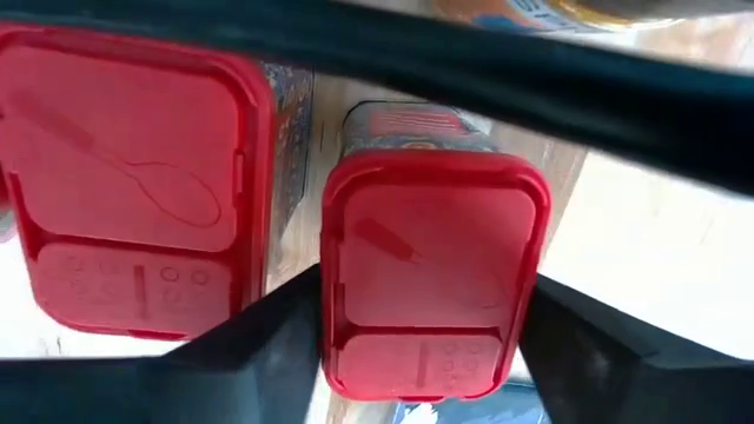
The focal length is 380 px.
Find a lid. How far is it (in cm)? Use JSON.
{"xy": [436, 213], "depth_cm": 7.4}
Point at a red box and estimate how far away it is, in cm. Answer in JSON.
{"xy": [147, 124], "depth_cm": 6.6}
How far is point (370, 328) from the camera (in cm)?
8.4
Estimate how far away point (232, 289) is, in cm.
8.2
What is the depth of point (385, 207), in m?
0.07
